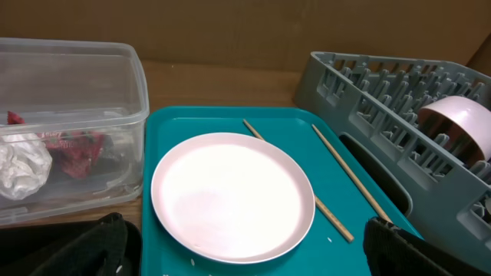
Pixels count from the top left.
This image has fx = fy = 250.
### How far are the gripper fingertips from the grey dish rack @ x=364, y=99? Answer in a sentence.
It's 344 millimetres.

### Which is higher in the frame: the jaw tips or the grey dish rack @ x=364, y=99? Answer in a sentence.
In the frame, the grey dish rack @ x=364, y=99 appears higher than the jaw tips.

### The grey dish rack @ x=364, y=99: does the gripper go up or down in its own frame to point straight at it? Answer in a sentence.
Move the gripper down.

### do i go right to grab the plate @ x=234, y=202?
no

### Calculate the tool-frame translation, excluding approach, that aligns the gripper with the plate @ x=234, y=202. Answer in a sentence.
Move the gripper 13 millimetres left and 120 millimetres down.

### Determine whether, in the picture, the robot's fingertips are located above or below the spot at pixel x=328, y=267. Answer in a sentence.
The robot's fingertips appear above the spot at pixel x=328, y=267 in the picture.

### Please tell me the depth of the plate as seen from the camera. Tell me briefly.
286 millimetres from the camera.

